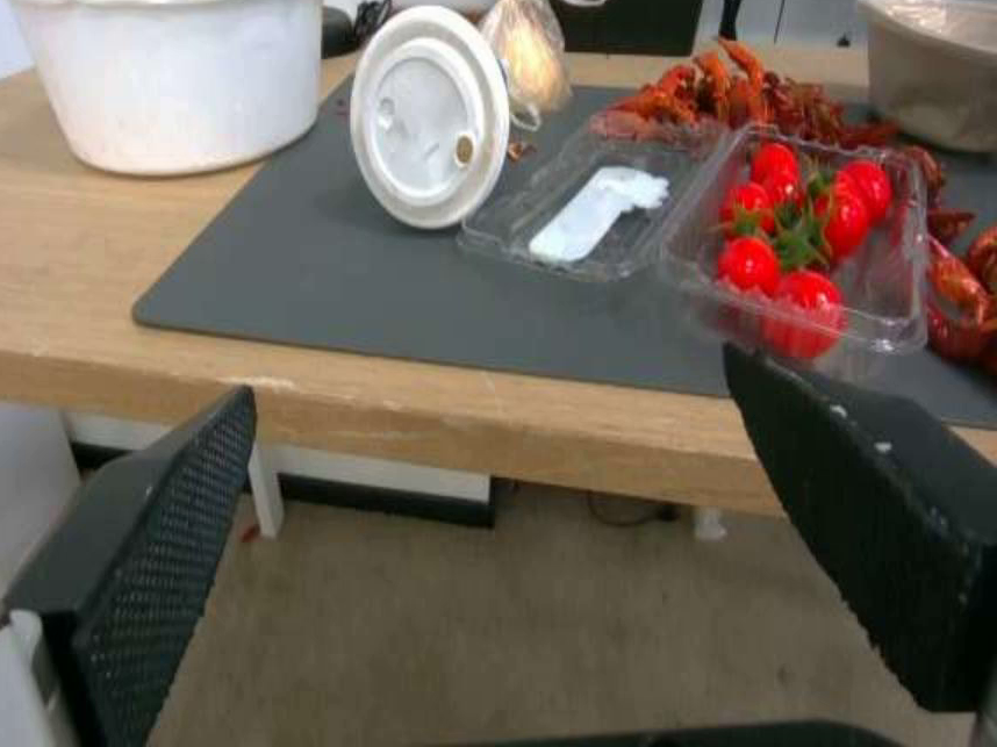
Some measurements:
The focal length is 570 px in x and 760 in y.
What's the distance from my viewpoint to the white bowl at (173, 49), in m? 0.347m
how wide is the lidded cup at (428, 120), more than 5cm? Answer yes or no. Yes
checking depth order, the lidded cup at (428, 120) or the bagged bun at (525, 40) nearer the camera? The lidded cup
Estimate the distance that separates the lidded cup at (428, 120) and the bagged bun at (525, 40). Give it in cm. 21.7cm
